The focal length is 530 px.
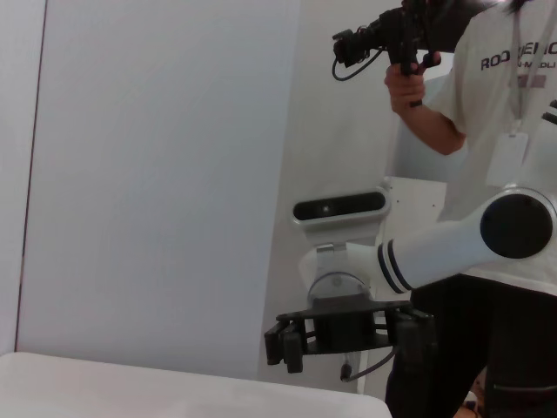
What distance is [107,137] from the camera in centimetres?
78.6

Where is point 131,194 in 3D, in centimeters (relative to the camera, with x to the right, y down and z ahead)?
(-21.2, -2.5, 80.1)

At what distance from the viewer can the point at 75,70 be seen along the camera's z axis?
0.767 m

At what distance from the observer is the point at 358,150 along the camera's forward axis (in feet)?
5.096

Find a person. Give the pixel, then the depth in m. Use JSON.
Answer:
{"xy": [487, 104], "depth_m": 0.984}

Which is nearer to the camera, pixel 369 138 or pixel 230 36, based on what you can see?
pixel 230 36

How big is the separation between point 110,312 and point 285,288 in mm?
800

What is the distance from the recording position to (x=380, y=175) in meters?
1.577

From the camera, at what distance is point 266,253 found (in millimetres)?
845

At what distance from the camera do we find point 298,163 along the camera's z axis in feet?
4.990

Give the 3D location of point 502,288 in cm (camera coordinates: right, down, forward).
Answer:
(40.7, 13.7, 94.7)

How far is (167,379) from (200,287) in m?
0.142

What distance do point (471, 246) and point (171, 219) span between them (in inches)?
17.30

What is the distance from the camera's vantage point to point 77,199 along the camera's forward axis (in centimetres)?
79.0

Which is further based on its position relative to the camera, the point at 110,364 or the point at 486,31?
the point at 486,31

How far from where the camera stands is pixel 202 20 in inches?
30.88

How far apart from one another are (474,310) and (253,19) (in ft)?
2.287

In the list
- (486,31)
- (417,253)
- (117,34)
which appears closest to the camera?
(417,253)
